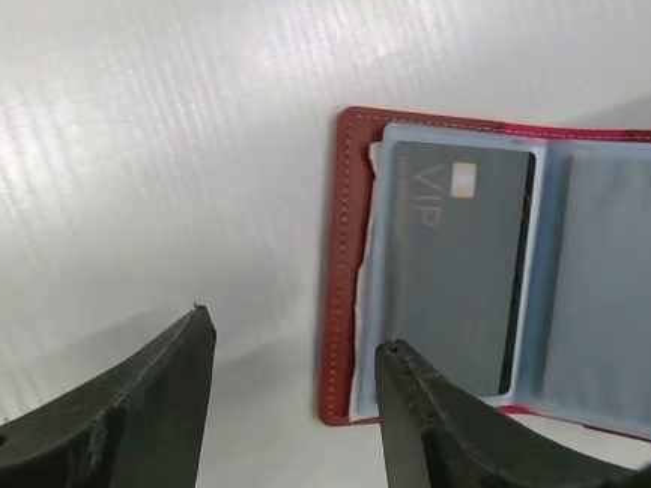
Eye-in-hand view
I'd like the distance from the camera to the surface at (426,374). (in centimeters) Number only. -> 11.1
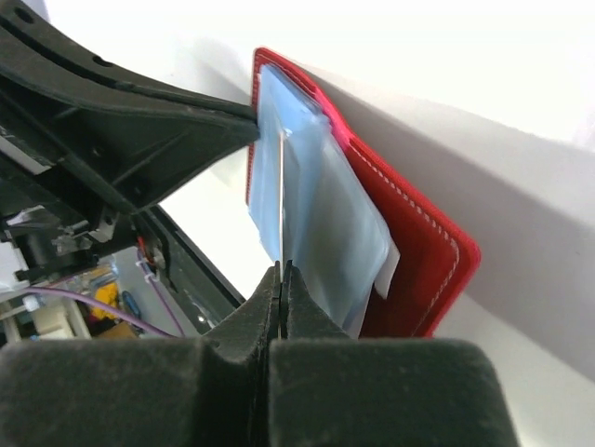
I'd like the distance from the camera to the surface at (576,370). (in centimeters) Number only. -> 12.2
